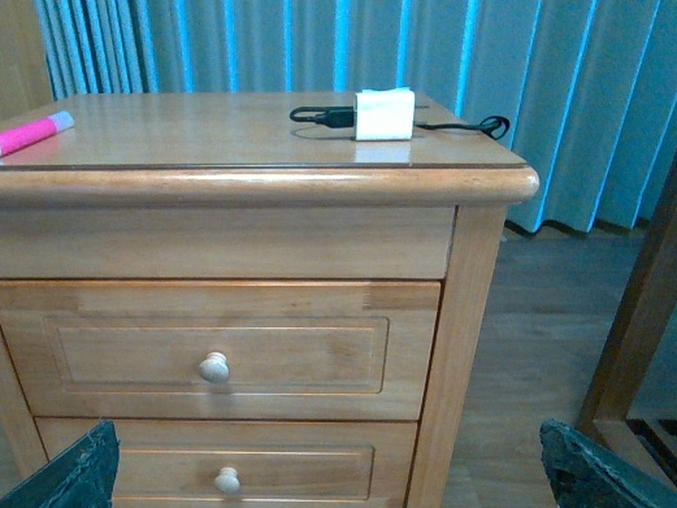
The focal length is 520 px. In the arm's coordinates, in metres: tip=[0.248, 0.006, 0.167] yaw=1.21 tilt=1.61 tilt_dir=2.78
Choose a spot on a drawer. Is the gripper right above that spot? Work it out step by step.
Drawer: at (215, 352)
Spot straight below the gripper: below the picture
Gap right in the picture ≈ -0.068 m
Gap up in the picture ≈ 0.304 m
Picture right, in the arm's axes = (cos(yaw), sin(yaw)) = (cos(1.21), sin(1.21)) = (0.353, 0.936)
Picture up, in the arm's axes = (-sin(yaw), cos(yaw)) = (-0.936, 0.353)
Move = gap right × picture right + gap up × picture up = -0.068 × (0.353, 0.936) + 0.304 × (-0.936, 0.353) = (-0.309, 0.044) m
New position = tip + move = (0.248, 0.006) + (-0.309, 0.044) = (-0.061, 0.050) m
Length of the move = √((-0.309)² + 0.044²) = 0.312 m
Lined up (within 0.02 m)? 0.312 ≥ 0.02, so no
